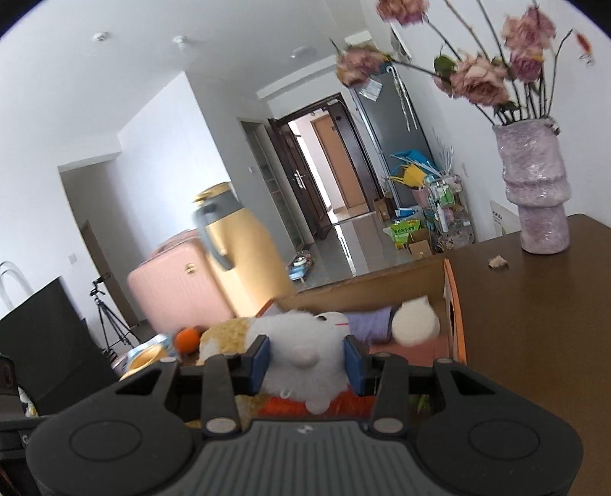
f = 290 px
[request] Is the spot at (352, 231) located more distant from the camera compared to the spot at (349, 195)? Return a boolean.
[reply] false
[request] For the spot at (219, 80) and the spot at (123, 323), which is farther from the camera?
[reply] the spot at (219, 80)
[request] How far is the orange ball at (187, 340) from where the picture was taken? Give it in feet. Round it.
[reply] 2 ft
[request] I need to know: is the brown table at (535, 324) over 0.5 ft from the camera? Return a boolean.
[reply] true
